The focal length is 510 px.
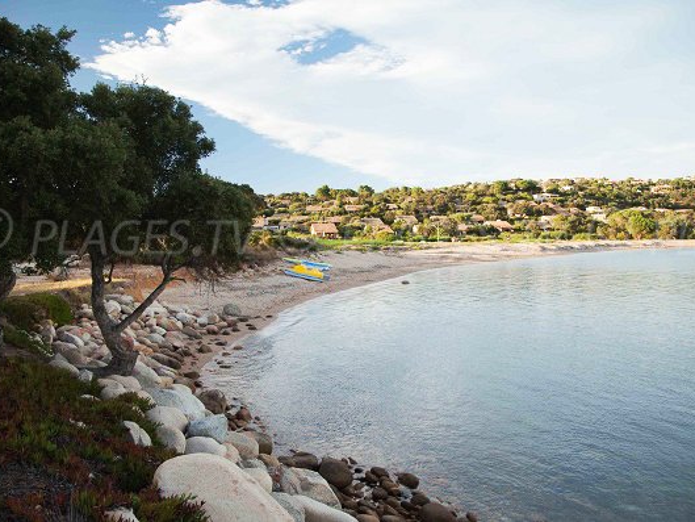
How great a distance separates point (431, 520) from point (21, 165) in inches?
420

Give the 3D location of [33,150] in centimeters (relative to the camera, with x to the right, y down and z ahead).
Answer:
(-603, -212, 959)

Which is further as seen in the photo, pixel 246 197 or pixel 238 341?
pixel 238 341

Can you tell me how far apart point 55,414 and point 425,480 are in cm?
804

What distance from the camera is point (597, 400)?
59.8 feet

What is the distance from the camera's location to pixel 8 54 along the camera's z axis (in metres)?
11.4

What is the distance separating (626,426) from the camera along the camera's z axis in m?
15.8

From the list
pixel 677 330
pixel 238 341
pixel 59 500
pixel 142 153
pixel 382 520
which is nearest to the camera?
pixel 59 500

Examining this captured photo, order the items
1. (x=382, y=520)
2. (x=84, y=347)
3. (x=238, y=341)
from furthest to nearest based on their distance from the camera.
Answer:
(x=238, y=341), (x=84, y=347), (x=382, y=520)

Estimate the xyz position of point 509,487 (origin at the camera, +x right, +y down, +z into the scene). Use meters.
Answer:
(3.74, 5.24, 11.82)

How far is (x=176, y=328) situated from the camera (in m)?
24.5

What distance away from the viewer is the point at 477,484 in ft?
39.0

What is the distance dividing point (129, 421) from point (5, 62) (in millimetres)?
8152

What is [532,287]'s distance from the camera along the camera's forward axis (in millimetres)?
50340

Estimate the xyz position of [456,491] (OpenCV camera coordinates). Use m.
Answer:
(2.47, 5.21, 11.53)

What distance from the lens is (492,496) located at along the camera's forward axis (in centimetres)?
1136

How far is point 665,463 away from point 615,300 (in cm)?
3239

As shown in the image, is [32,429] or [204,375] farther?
[204,375]

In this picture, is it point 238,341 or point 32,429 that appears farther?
point 238,341

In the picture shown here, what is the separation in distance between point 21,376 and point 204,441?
12.8 feet

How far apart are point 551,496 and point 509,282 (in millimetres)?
45018

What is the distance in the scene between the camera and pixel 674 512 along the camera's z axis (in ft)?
36.5

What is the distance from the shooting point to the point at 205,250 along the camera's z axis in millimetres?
13878
